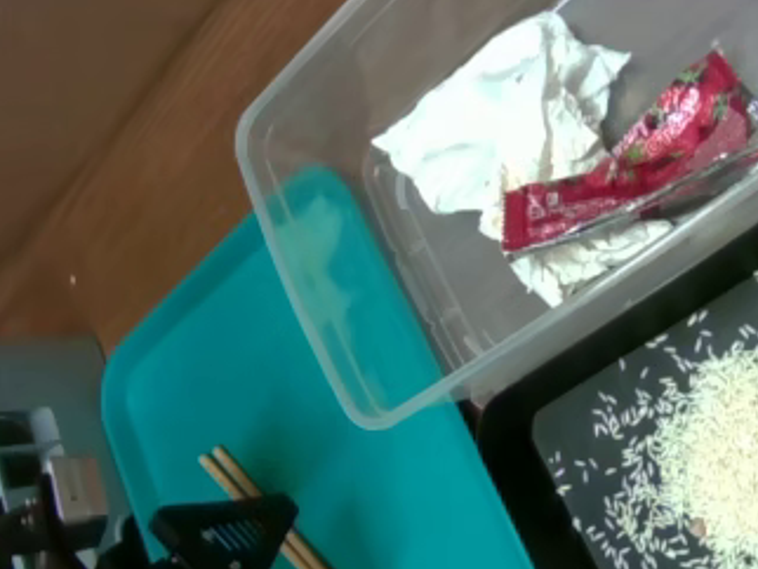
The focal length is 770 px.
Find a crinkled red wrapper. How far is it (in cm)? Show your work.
Pixel: (707, 128)
Edge pixels: (526, 253), (753, 97)
Size in pixels = √((753 − 526)² + (253 − 97)²) = 275 px
Real size ≈ 12.4 cm
Depth = focal length × real size / size in pixels = 770 × 12.4 / 275 = 34.7 cm
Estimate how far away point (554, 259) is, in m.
0.380
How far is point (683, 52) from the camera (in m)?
0.373
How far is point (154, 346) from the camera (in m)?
0.592
